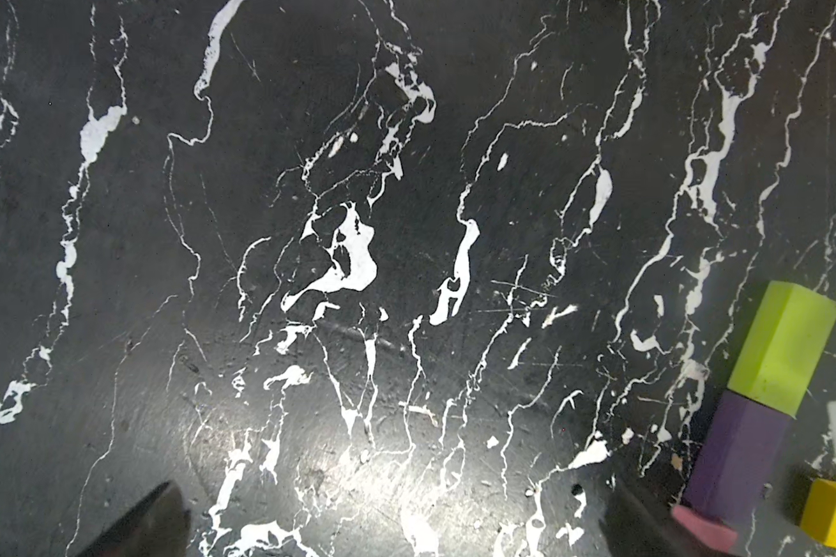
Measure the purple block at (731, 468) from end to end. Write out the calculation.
True span ≈ 6.1 cm
Endpoints: (712, 517), (758, 403)
Span in pixels = sqrt((758 - 712)^2 + (517 - 403)^2) = 123 px
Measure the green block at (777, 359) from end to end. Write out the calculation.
True span ≈ 6.0 cm
Endpoints: (760, 402), (807, 289)
Span in pixels = sqrt((807 - 760)^2 + (402 - 289)^2) = 122 px
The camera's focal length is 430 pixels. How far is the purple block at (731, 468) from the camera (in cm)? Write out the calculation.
Depth = focal length * true span / span in pixels = 430 * 6.1 / 123 = 21.3 cm
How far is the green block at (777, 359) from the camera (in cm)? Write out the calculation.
Depth = focal length * true span / span in pixels = 430 * 6.0 / 122 = 21.1 cm
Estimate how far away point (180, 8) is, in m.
0.195
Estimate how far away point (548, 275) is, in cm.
22.1
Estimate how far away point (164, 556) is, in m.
0.085
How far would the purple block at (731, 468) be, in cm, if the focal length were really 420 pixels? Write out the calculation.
Depth = focal length * true span / span in pixels = 420 * 6.1 / 123 = 20.8 cm
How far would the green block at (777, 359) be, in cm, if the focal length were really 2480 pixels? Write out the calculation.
Depth = focal length * true span / span in pixels = 2480 * 6.0 / 122 = 122.0 cm
